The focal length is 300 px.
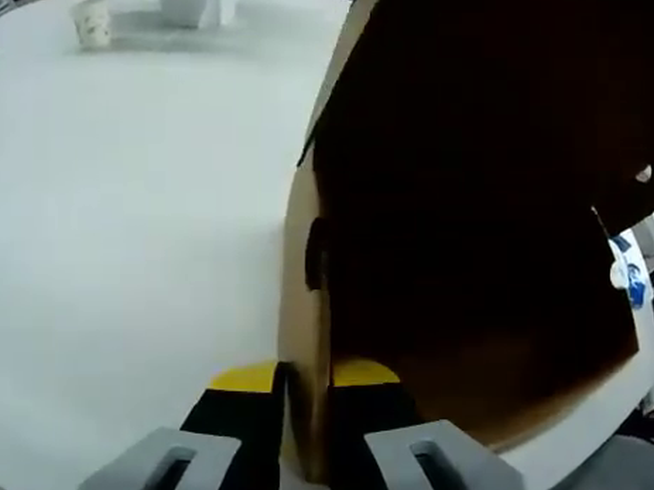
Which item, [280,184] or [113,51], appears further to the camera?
[113,51]

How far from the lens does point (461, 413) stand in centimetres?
15.8

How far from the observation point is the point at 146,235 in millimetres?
174

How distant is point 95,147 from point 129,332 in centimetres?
17.4

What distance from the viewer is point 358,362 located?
98 millimetres

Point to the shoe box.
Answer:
(493, 182)

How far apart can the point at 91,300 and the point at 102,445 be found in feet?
0.299

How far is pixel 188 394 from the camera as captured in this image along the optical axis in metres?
0.135

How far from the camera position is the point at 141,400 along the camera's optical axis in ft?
0.408

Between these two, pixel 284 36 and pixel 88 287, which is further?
pixel 284 36

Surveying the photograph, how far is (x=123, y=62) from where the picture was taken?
27.2 centimetres

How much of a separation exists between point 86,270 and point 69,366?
6.5 centimetres

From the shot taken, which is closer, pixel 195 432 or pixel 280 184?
pixel 195 432

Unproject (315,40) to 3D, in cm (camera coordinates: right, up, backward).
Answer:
(-1.0, 34.6, -42.2)

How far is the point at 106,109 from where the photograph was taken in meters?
0.222

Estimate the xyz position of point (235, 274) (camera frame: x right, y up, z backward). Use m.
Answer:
(-0.057, -0.019, -0.180)

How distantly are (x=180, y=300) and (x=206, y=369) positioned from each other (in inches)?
1.77

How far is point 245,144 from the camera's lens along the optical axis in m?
0.241
